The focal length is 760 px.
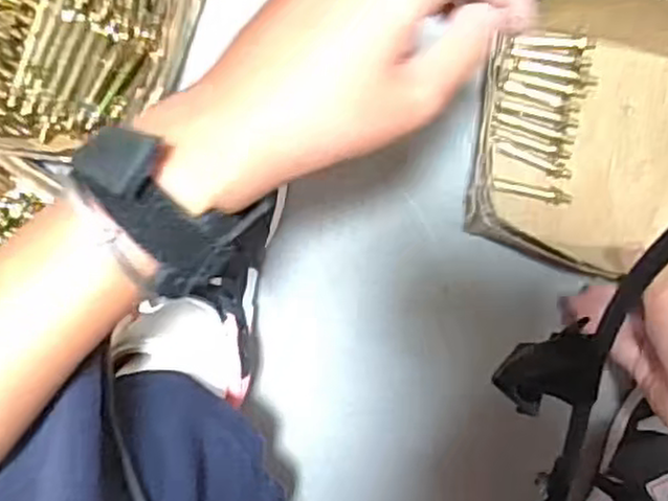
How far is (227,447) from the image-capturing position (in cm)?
37.9

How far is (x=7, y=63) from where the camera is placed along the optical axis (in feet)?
1.598

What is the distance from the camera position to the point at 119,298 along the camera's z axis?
0.259 meters

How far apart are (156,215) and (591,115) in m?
0.368

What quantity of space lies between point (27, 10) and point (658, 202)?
1.404ft

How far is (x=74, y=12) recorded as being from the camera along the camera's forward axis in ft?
1.628

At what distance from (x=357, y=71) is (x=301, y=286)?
29.0 cm

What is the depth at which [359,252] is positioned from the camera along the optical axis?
0.535 m

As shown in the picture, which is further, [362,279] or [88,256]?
[362,279]

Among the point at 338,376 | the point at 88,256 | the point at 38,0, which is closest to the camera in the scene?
the point at 88,256

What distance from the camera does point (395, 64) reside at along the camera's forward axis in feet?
0.883

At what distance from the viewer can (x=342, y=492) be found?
1.770 ft

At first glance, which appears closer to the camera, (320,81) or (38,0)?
(320,81)

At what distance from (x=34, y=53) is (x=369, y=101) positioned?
301 millimetres

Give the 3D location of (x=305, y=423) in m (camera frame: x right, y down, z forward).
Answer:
(-0.021, 0.126, 0.544)

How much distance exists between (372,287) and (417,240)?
1.81 inches

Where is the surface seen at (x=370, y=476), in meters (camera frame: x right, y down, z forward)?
(0.026, 0.164, 0.537)

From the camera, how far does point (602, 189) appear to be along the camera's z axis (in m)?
0.522

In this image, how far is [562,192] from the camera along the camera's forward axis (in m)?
0.518

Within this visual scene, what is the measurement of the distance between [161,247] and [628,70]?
38.9cm

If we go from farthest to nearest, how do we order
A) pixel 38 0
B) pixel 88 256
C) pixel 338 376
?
pixel 338 376, pixel 38 0, pixel 88 256

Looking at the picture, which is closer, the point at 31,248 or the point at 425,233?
the point at 31,248

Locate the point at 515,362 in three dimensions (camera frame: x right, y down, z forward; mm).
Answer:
(46, 29, 188)
